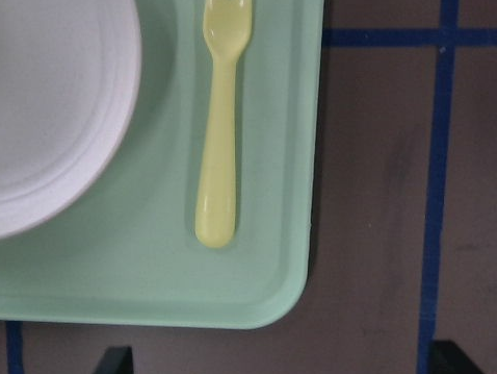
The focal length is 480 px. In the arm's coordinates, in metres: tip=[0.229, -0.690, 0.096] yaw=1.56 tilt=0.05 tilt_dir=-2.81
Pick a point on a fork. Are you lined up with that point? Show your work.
Fork: pixel (229, 6)
Where the gripper would land: (267, 271)
Gap right in the picture ~ -0.018 m
Gap up in the picture ~ 0.144 m
Picture right, in the arm's axes = (cos(yaw), sin(yaw)) = (cos(1.56), sin(1.56)) = (0.011, 1.000)
Picture up, in the arm's axes = (-sin(yaw), cos(yaw)) = (-1.000, 0.011)
Move = gap right * picture right + gap up * picture up = -0.018 * (0.011, 1.000) + 0.144 * (-1.000, 0.011) = (-0.144, -0.016) m
Target = tip + move = (0.229, -0.690) + (-0.144, -0.016) = (0.085, -0.706) m
Length of the move = sqrt((-0.144)**2 + (-0.016)**2) = 0.145 m
Lined up (within 0.02 m)? 0.145 >= 0.02, so no
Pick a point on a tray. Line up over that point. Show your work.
Tray: pixel (120, 257)
Where the gripper would land: (267, 271)
Gap right in the picture ~ -0.084 m
Gap up in the picture ~ 0.010 m
Picture right, in the arm's axes = (cos(yaw), sin(yaw)) = (cos(1.56), sin(1.56)) = (0.011, 1.000)
Picture up, in the arm's axes = (-sin(yaw), cos(yaw)) = (-1.000, 0.011)
Move = gap right * picture right + gap up * picture up = -0.084 * (0.011, 1.000) + 0.010 * (-1.000, 0.011) = (-0.011, -0.084) m
Target = tip + move = (0.229, -0.690) + (-0.011, -0.084) = (0.218, -0.774) m
Length of the move = sqrt((-0.011)**2 + (-0.084)**2) = 0.085 m
Lined up before moving (within 0.02 m)? 0.085 >= 0.02, so no
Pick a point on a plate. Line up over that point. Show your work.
Plate: pixel (48, 58)
Where the gripper would land: (267, 271)
Gap right in the picture ~ -0.114 m
Gap up in the picture ~ 0.120 m
Picture right, in the arm's axes = (cos(yaw), sin(yaw)) = (cos(1.56), sin(1.56)) = (0.011, 1.000)
Picture up, in the arm's axes = (-sin(yaw), cos(yaw)) = (-1.000, 0.011)
Move = gap right * picture right + gap up * picture up = -0.114 * (0.011, 1.000) + 0.120 * (-1.000, 0.011) = (-0.121, -0.113) m
Target = tip + move = (0.229, -0.690) + (-0.121, -0.113) = (0.108, -0.803) m
Length of the move = sqrt((-0.121)**2 + (-0.113)**2) = 0.166 m
Lined up before moving (within 0.02 m)? 0.166 >= 0.02, so no
